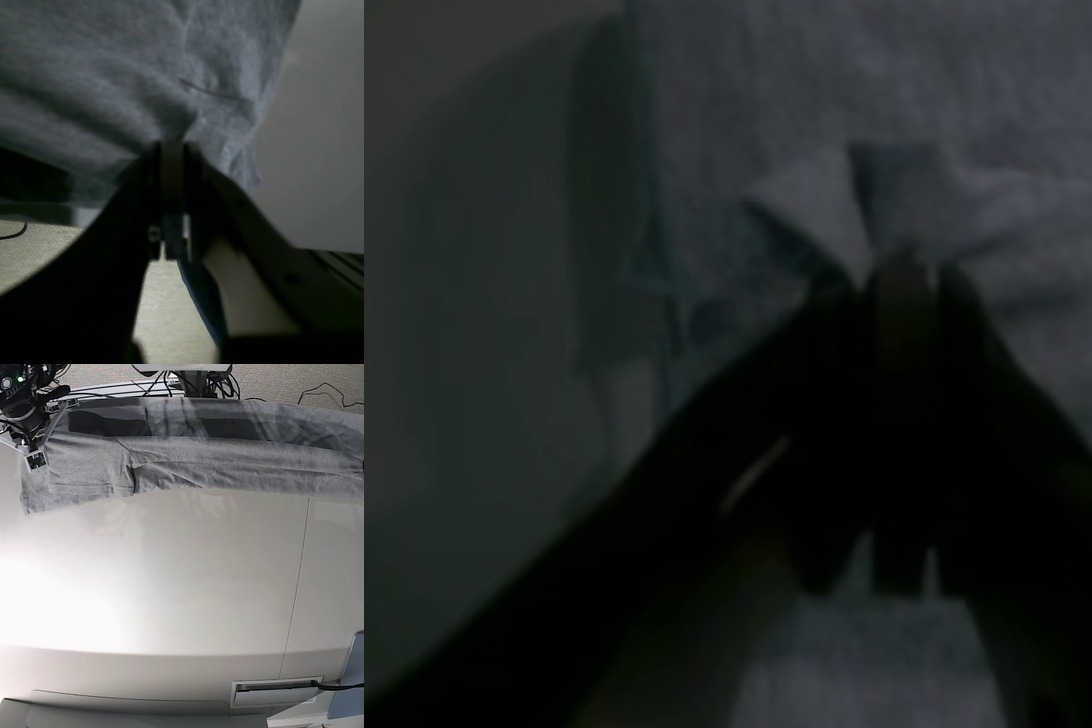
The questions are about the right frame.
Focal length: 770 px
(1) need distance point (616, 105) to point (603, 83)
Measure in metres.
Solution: Approximately 0.005 metres
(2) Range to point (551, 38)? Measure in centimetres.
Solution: Approximately 15.8 centimetres
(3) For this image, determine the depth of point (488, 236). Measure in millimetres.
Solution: Approximately 159 millimetres
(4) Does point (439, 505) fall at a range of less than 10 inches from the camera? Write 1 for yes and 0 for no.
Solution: 1
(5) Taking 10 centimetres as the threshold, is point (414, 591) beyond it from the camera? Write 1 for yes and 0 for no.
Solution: 1
